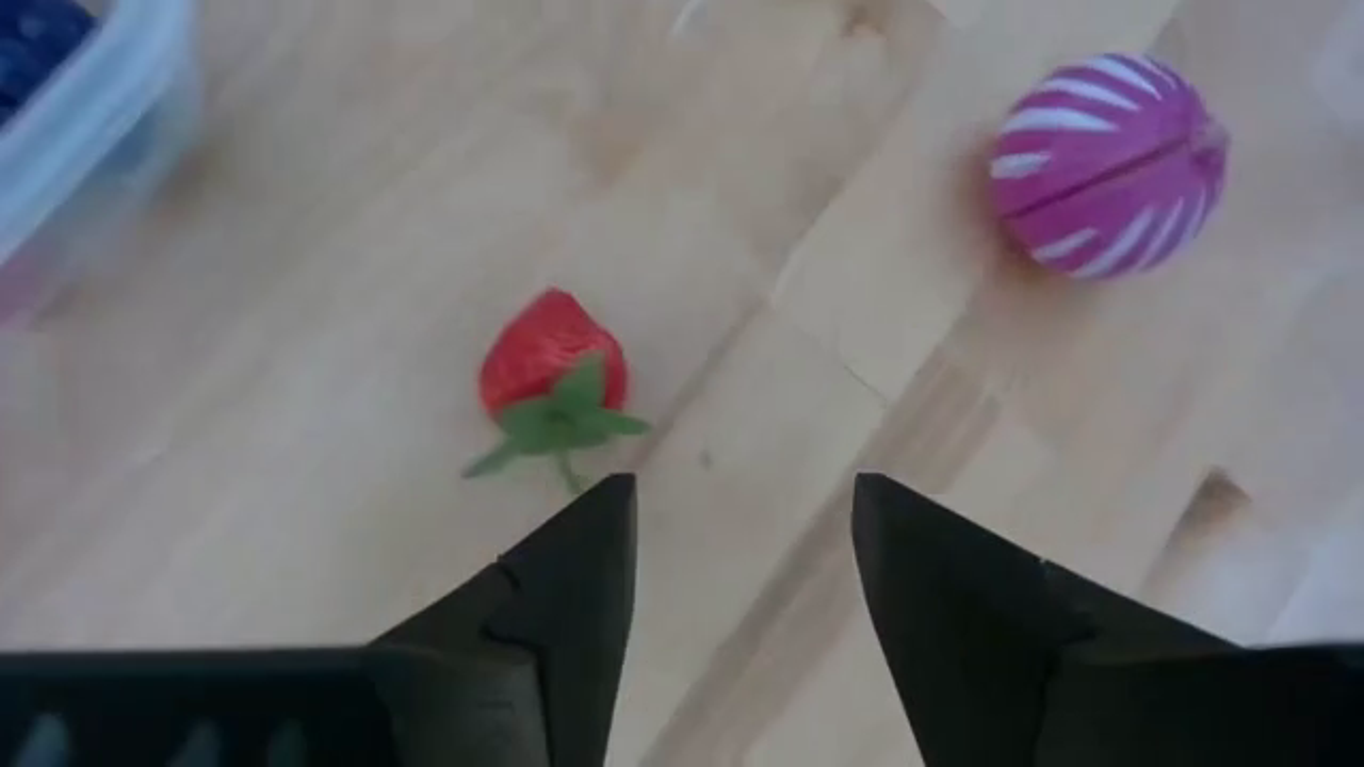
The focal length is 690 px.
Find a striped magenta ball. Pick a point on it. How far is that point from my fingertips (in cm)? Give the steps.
Where the fingertips would meet: pixel (752, 509), depth: about 11.0 cm
Striped magenta ball: pixel (1105, 160), depth: about 15.7 cm
Ahead = object depth - fingertip depth = 15.7 - 11.0 = 4.7 cm
Right of the fingertips: about 8.6 cm
Down from the fingertips: about -7.2 cm
Distance = sqrt(ahead^2 + right^2 + down^2) = sqrt(4.7^2 + 8.6^2 + (-7.2)^2) = 12.2 cm
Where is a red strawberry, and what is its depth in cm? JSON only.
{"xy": [555, 373], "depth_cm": 13.9}
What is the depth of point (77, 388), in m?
0.14
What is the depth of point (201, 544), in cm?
14.9
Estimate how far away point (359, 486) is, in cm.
15.6
